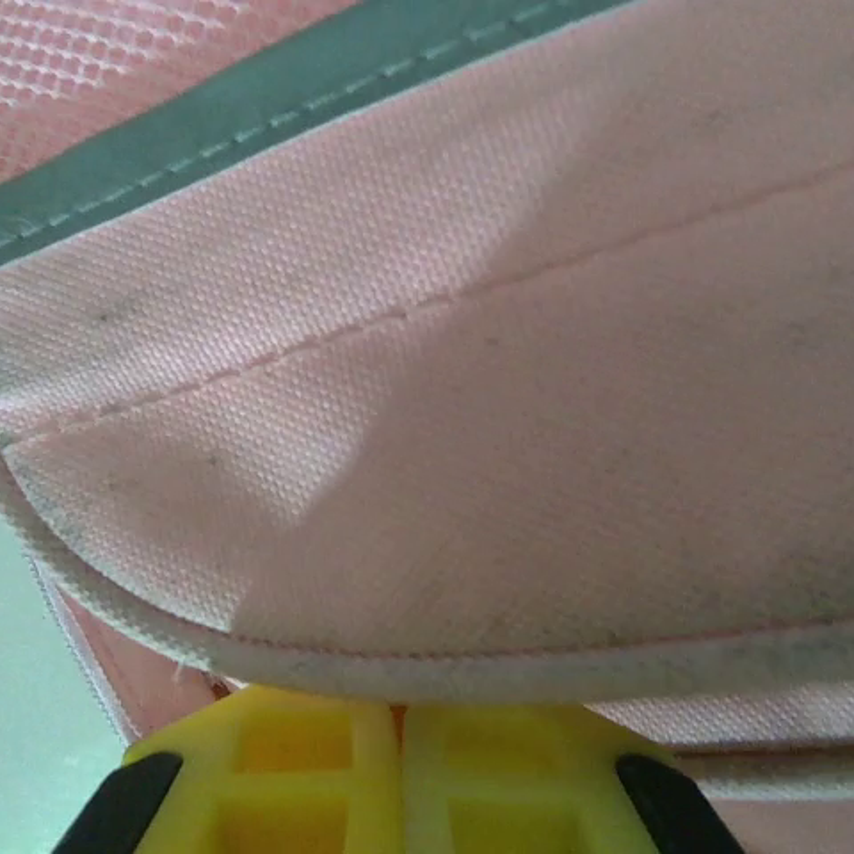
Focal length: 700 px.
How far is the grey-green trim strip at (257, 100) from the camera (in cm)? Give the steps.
Actual size ~ 1.1 cm
Endpoints: (241, 62), (276, 144)
Apparent size = sqrt((276 - 241)**2 + (144 - 62)**2) = 89 px
Depth = focal length * actual size / apparent size = 700 * 1.1 / 89 = 8.7 cm
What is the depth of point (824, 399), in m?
0.069
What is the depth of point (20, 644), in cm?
20.1
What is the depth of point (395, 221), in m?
0.080
